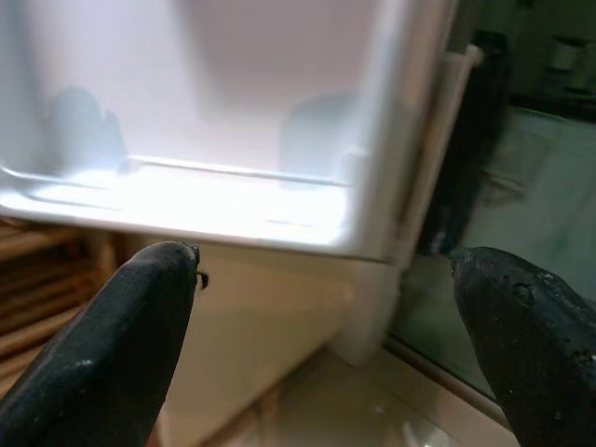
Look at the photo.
* **estimated depth of the point at (183, 152):** 327 mm
* **the point at (16, 22) range from camera:** 298 mm
* **greater camera distance (the point at (140, 278), the point at (315, 237)):** The point at (315, 237)
* **foreground pick, the point at (561, 389) vs the point at (153, 35):** The point at (561, 389)
* **the point at (310, 41) camera range:** 275 mm
* **the point at (561, 389) to the point at (183, 152) dist:** 312 mm
* **range the point at (315, 237) to the point at (16, 22):** 288 mm
